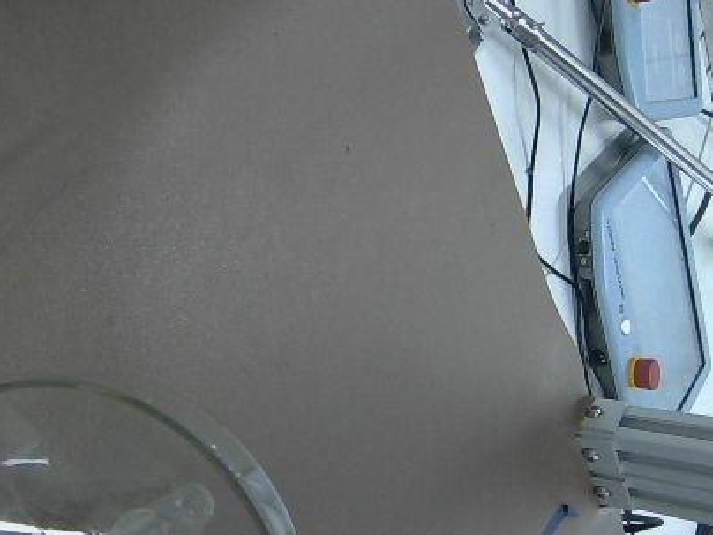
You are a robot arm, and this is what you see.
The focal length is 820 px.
### Compared with the spot at column 558, row 36, is the spot at column 320, row 424 closer to the camera? Answer yes or no.
yes

### camera to the spot at column 574, row 0 distance pls
In inches, please. Just the number.
29.5

### i need the depth for the spot at column 703, row 76
In inches, please. Just the number.
37.7

### Which sits closer to the camera, the spot at column 433, row 180 or the spot at column 36, row 136, in this frame?
spot at column 36, row 136

### Estimate, in the real 3D scene, the distance from the spot at column 703, row 76 to the spot at column 500, row 105. In inches, please. Just the number.
17.0

### i need the depth for the spot at column 500, row 105
In inches, please. Just the number.
25.4

### how far apart the spot at column 558, row 36 and the spot at column 320, row 424
In inches, please. Just the number.
20.2

